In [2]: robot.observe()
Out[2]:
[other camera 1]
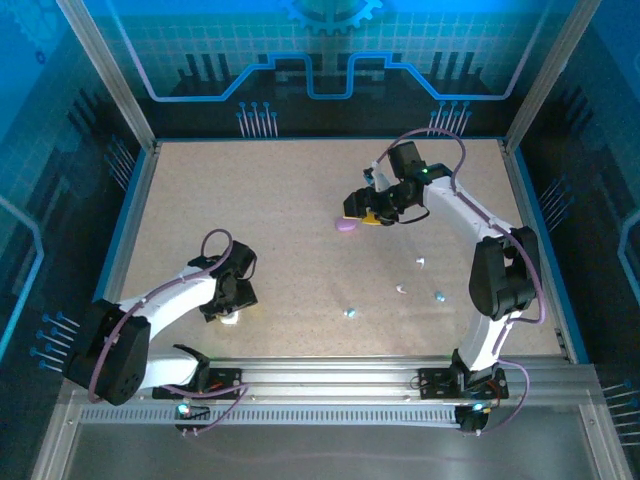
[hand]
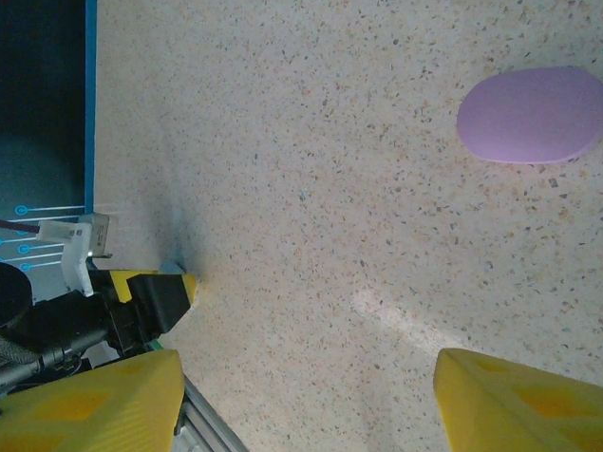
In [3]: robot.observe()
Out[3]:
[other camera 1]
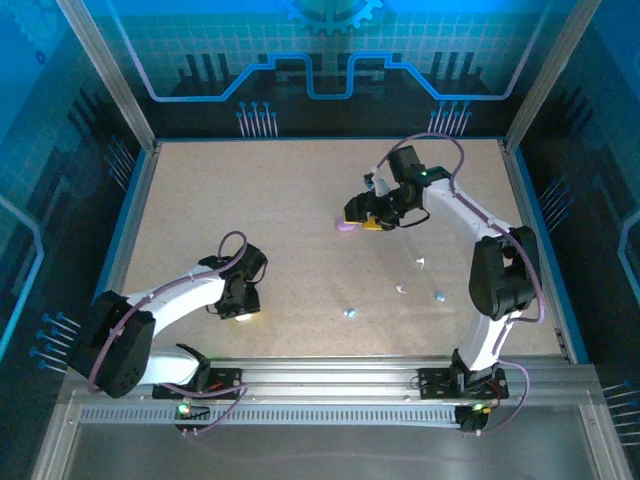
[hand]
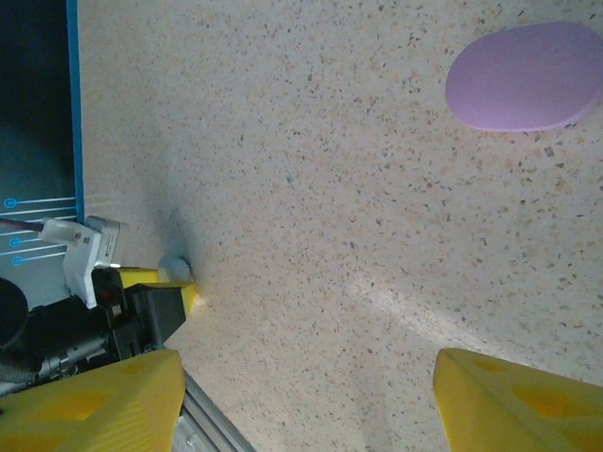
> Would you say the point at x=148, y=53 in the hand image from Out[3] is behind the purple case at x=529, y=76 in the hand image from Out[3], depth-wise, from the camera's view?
Yes.
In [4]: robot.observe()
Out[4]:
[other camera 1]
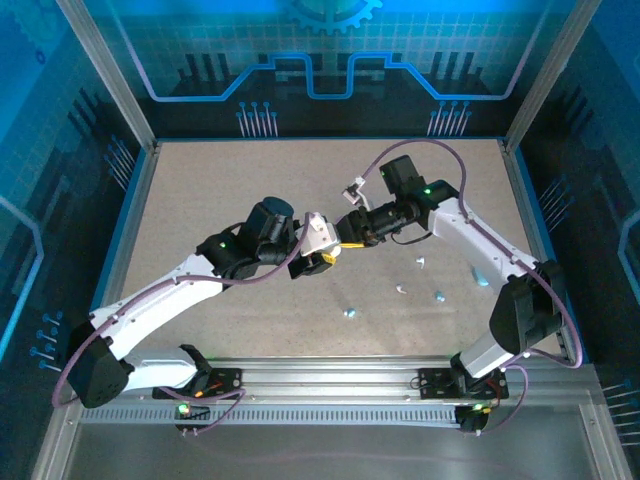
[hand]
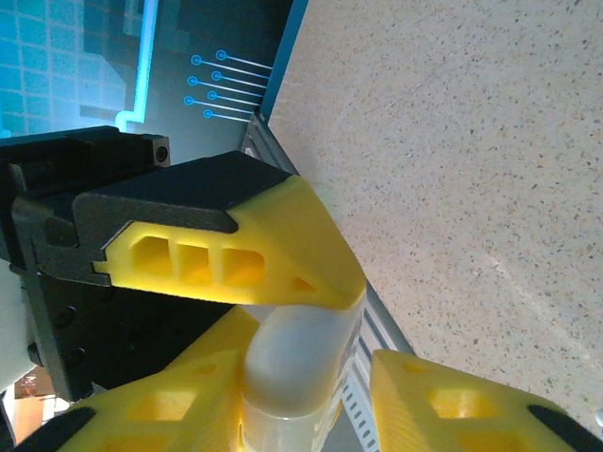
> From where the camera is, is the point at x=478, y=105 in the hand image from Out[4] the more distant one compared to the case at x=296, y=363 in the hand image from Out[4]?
Yes.
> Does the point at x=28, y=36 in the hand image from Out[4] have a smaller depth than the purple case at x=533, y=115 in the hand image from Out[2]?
No.
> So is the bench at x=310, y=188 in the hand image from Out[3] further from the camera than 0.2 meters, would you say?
Yes.
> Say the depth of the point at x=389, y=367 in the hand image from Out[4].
Approx. 0.078 meters.
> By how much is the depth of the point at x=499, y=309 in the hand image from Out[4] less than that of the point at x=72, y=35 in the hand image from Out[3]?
0.280 meters.
